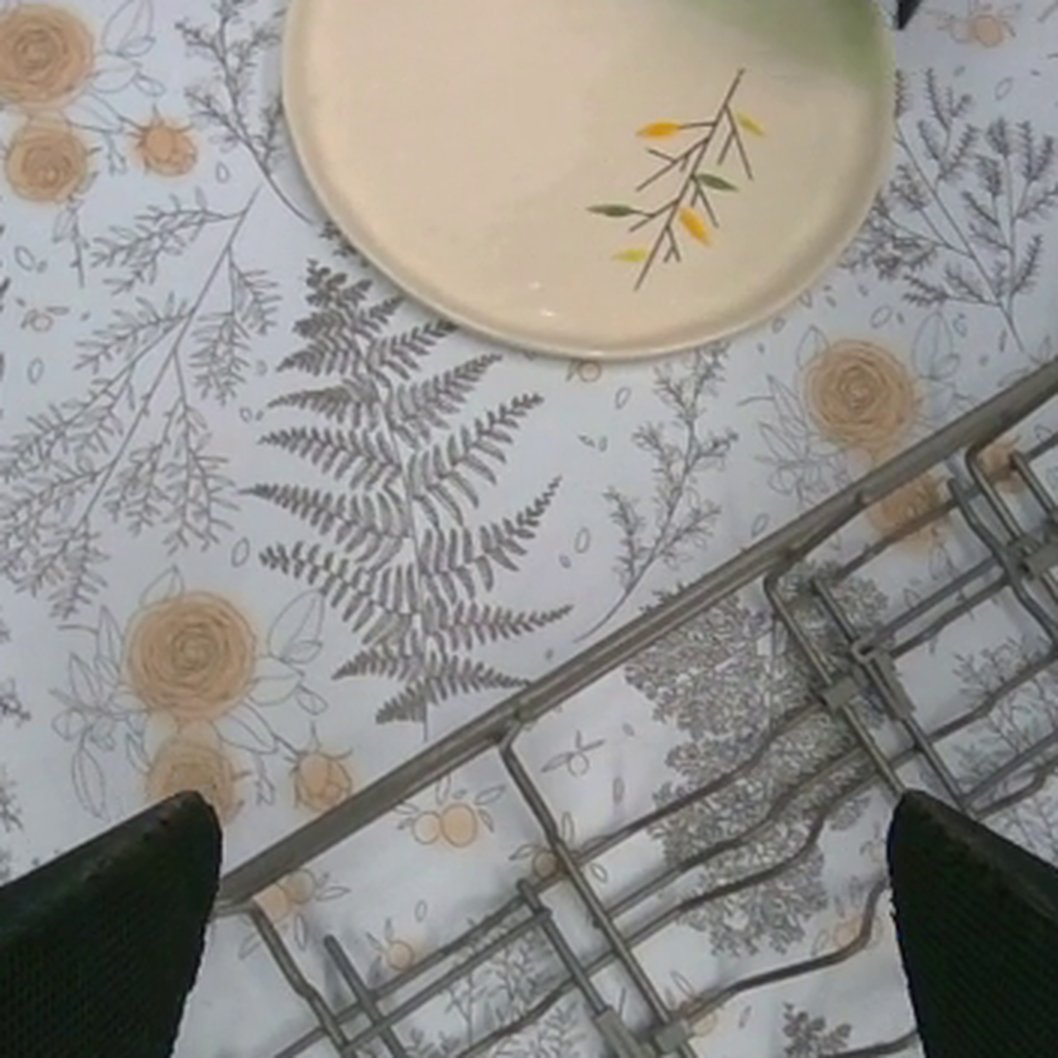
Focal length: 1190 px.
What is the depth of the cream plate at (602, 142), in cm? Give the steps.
Actual size ≈ 20.9 cm
Opposite edges: (296, 144), (891, 144)
Apparent size = 891 - 296 = 595 px
Depth = focal length × actual size / apparent size = 1190 × 20.9 / 595 = 41.8 cm
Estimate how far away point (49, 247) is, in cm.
38.6
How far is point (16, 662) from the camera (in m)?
0.36
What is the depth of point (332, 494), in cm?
38.0
